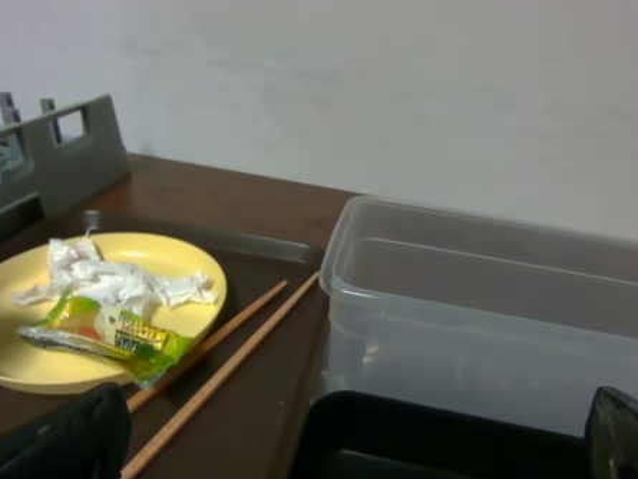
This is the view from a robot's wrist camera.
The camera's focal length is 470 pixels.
Input: Where is the yellow plate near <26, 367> left-right relative to the gripper fingers, and how far?
Output: left 21.5 cm
Input: can u tell if the dark serving tray near <217, 472> is left or right of gripper
Output: left
Input: Which one, up or down in the camera frame, makes the tool point straight at the dark serving tray near <217, 472>?
Output: down
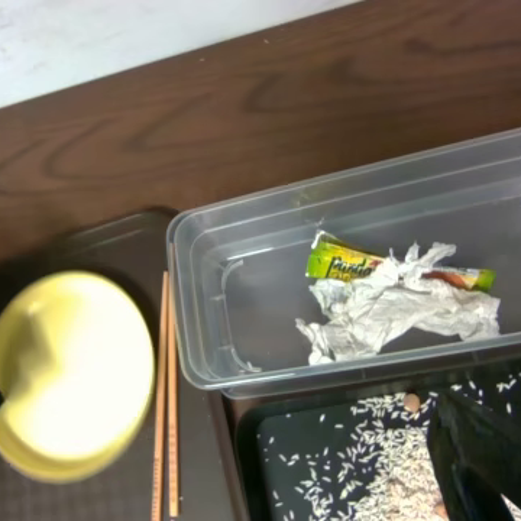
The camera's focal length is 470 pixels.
Input: Where is the yellow plate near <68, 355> left-right relative to the gripper fingers, and how far?
Output: left 12.1 cm
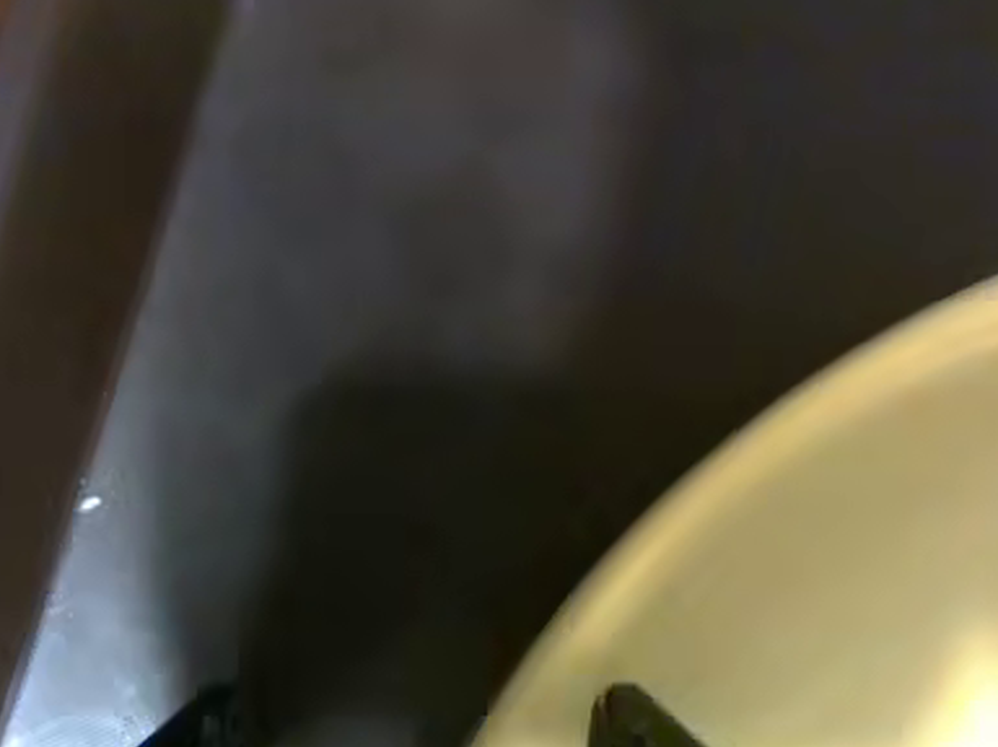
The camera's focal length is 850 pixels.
Input: Where is the yellow plate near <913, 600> left-right relative to the gripper fingers, and how far?
Output: right 5.5 cm
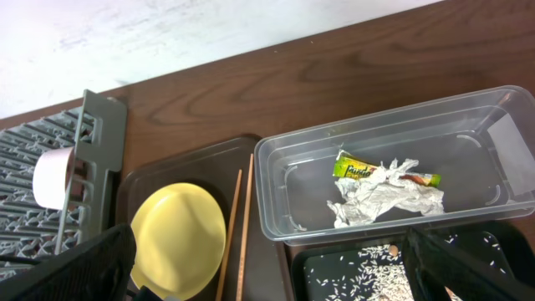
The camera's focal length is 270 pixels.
Input: Where is the yellow plate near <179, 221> left-right relative to the gripper fingers, and how far?
Output: left 15.0 cm
